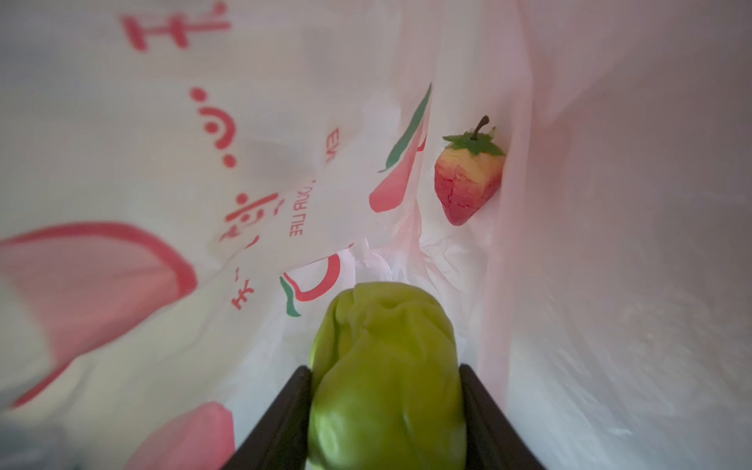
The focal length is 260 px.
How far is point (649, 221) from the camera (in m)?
0.125
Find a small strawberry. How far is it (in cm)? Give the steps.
Pixel: (468, 183)
Edges: (452, 135), (486, 202)
Apparent size = √((486 - 452)² + (202 - 135)²) = 75 px
Real size ≈ 5.5 cm
Distance = focal length · real size / apparent size = 260 · 5.5 / 75 = 19.1 cm
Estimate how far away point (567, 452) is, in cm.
18.5
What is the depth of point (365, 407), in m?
0.073
